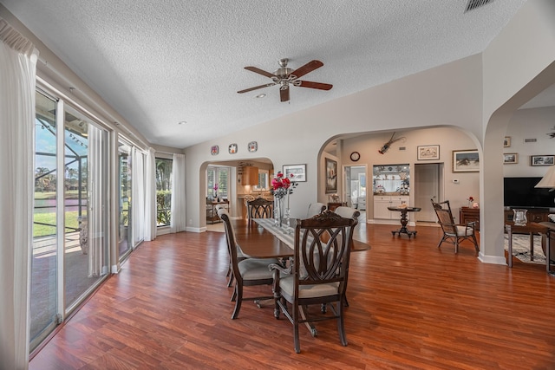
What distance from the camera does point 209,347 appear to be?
79.7 inches

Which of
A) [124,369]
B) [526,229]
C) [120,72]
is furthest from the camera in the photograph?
[526,229]

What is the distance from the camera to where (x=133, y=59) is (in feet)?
8.56

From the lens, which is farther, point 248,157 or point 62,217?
point 248,157

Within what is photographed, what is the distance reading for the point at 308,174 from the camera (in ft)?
18.0

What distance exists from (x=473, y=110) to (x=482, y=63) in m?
0.73

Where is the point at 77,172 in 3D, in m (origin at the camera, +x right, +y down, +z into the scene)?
(-2.29, -0.15, 2.94)

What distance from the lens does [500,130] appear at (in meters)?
4.00

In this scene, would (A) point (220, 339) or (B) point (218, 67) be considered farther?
(B) point (218, 67)

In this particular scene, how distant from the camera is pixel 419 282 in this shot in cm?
339

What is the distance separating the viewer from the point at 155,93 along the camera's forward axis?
3.54m

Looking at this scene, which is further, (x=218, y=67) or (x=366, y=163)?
(x=366, y=163)

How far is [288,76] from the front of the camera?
2.96 meters

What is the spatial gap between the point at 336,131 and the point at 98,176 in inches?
161

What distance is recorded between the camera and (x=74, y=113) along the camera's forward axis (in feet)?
9.34

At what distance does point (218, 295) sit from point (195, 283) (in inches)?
21.3

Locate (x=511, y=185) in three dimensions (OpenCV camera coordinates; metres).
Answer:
(5.95, 0.02, 6.54)

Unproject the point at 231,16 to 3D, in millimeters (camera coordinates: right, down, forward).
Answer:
(-406, -1480, 2248)

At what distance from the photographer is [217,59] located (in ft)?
9.66

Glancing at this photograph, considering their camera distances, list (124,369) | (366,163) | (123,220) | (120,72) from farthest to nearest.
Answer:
(366,163)
(123,220)
(120,72)
(124,369)

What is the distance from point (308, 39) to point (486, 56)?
307 centimetres

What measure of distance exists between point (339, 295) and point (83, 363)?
1955 mm

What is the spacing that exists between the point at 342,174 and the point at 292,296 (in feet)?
24.6
